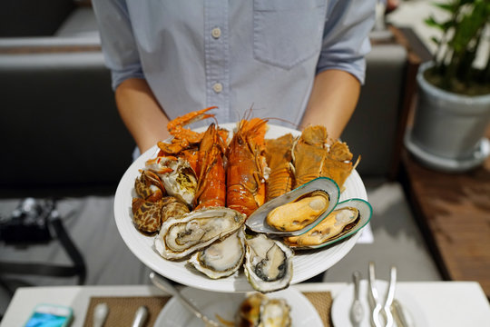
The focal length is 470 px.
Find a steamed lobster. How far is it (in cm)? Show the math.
Location: (247, 166)
Edge pixels: (243, 213), (250, 119)
Span in the image = √((250 - 243)² + (213 - 119)²) = 94 px
Physical span ≈ 14.0 cm
Distance = focal length × physical span / span in the image = 470 × 14.0 / 94 = 70.0 cm
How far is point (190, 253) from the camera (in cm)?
53.3
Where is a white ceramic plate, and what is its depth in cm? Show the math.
Location: (236, 280)
Edge pixels: (118, 229), (356, 240)
Span in the image = √((356 - 118)² + (240 - 229)²) = 238 px
Physical span ≈ 26.1 cm
Distance = focal length × physical span / span in the image = 470 × 26.1 / 238 = 51.5 cm
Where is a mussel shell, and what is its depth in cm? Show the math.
Location: (289, 197)
Edge pixels: (249, 227), (338, 186)
Span in the image = √((338 - 249)² + (227 - 186)²) = 98 px
Physical span ≈ 11.7 cm
Distance = focal length × physical span / span in the image = 470 × 11.7 / 98 = 56.1 cm
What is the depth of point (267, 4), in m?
0.706
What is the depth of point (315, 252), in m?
0.519
